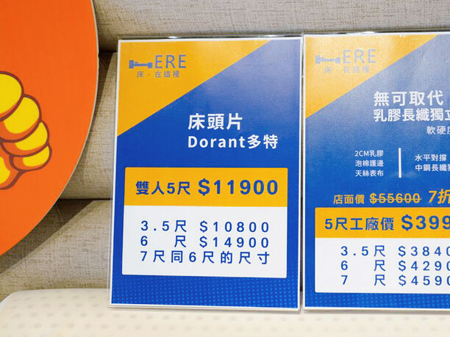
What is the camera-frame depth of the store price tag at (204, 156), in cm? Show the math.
Opposite edges: (204, 38), (204, 307)
True span parallel to the image plane ≈ 30.1 cm
Apparent span = 307 - 38 = 269 px
Focal length ≈ 690 px
Depth = focal length * true span / apparent span = 690 * 30.1 / 269 = 77.2 cm
